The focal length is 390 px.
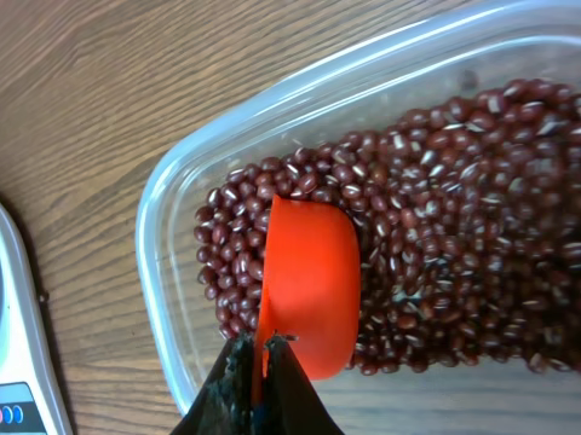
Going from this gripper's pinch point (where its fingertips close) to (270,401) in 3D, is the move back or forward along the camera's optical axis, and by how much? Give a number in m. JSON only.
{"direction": "back", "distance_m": 0.021}

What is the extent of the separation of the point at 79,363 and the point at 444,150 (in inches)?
10.75

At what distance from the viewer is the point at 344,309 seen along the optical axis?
12.2 cm

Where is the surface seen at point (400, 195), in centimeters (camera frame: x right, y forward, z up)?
(3.8, 13.8, 0.8)

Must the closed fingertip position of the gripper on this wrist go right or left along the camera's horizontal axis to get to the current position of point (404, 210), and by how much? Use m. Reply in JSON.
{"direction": "right", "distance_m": 0.045}

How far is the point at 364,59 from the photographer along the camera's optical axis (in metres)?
0.10

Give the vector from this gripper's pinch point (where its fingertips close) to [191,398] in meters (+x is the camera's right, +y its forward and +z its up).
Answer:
(-0.028, 0.039, -0.028)

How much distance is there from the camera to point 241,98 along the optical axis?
0.20m

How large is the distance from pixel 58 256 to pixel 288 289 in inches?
8.91

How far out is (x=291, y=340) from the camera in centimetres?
11.1

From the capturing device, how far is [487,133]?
121mm

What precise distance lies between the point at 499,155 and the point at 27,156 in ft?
1.00

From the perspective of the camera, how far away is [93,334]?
0.26 meters

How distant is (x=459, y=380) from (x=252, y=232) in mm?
105

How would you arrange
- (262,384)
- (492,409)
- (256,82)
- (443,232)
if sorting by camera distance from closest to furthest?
(262,384), (443,232), (492,409), (256,82)

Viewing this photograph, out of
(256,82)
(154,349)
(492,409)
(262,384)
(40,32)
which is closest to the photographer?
(262,384)

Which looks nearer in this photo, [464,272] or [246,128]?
[246,128]

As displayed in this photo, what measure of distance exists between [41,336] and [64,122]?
0.15 meters

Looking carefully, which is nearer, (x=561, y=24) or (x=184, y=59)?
(x=561, y=24)

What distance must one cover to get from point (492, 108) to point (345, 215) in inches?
2.19

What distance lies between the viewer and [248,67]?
19.6 centimetres

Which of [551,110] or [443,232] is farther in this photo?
[443,232]

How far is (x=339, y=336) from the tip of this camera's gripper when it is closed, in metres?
0.03

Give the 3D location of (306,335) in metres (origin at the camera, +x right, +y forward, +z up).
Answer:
(0.005, 0.116, -0.035)

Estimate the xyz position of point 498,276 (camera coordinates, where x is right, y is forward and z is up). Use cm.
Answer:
(6.9, 13.4, -1.9)

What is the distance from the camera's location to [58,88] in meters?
0.26

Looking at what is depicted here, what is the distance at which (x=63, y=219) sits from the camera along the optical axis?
0.871 ft
